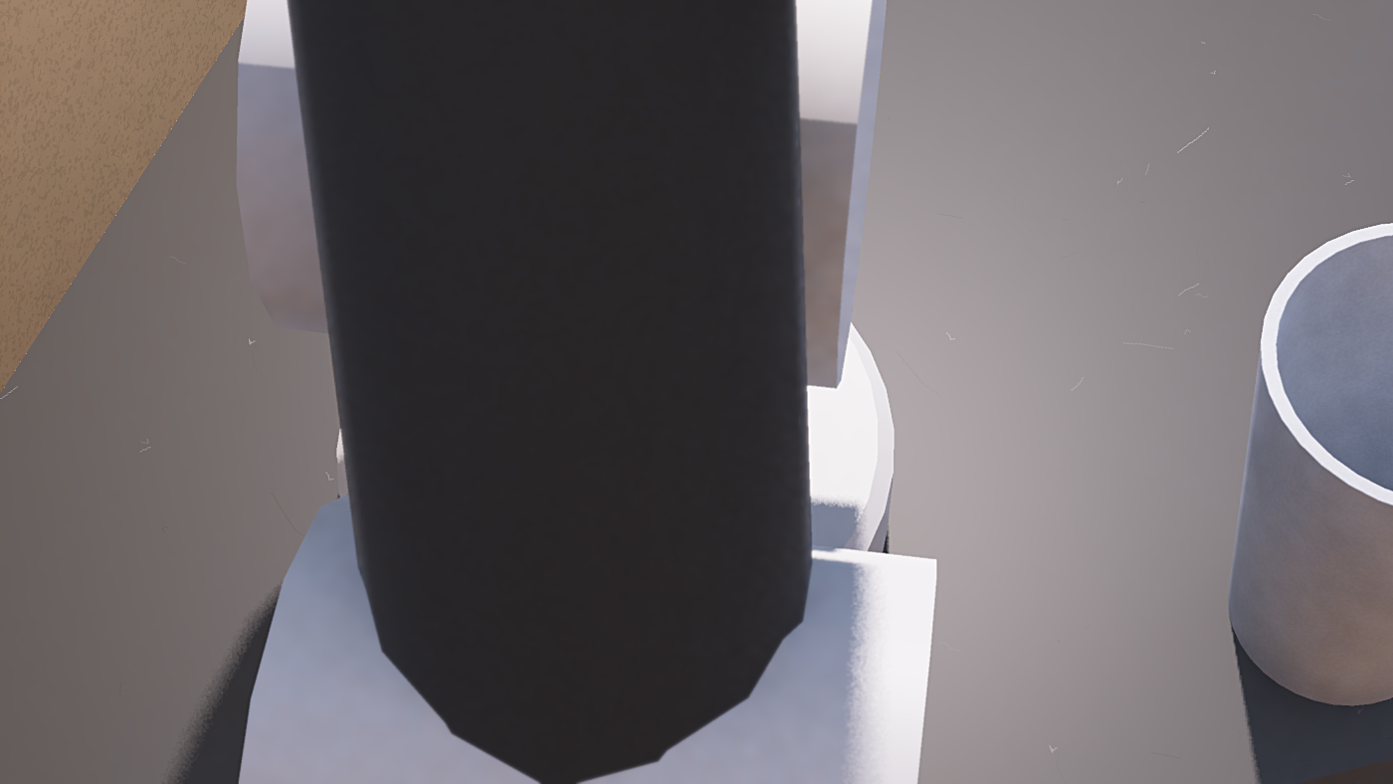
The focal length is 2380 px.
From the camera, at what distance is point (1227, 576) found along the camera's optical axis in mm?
577

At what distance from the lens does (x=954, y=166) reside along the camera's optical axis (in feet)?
2.125

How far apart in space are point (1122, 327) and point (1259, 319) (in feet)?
0.117

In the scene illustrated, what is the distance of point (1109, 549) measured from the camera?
581 mm

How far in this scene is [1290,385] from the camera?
1.730ft

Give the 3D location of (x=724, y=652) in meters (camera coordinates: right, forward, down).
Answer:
(0.005, 0.381, 0.042)

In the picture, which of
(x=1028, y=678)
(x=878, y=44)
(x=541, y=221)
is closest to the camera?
(x=541, y=221)

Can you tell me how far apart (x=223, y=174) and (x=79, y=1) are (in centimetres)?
7.4

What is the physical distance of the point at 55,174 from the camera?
0.606 m

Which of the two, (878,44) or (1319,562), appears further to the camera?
(1319,562)

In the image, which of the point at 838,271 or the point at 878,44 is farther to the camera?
the point at 878,44

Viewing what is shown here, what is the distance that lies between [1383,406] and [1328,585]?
0.193ft

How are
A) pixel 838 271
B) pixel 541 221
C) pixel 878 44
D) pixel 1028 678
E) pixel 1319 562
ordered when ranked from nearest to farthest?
1. pixel 541 221
2. pixel 838 271
3. pixel 878 44
4. pixel 1319 562
5. pixel 1028 678

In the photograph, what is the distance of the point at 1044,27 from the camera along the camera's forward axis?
2.214 feet

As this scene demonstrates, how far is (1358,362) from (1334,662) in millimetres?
68

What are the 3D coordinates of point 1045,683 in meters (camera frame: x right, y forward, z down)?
(0.082, 0.562, 0.069)

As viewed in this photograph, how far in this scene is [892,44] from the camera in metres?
0.672

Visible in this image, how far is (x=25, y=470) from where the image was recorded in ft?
1.966

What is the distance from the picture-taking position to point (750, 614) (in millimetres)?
382

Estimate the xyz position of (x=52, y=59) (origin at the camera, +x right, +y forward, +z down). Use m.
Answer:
(-0.159, 0.587, -0.082)

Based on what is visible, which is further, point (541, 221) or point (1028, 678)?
point (1028, 678)

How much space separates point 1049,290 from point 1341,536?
0.154 meters

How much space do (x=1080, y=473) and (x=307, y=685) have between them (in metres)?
0.260
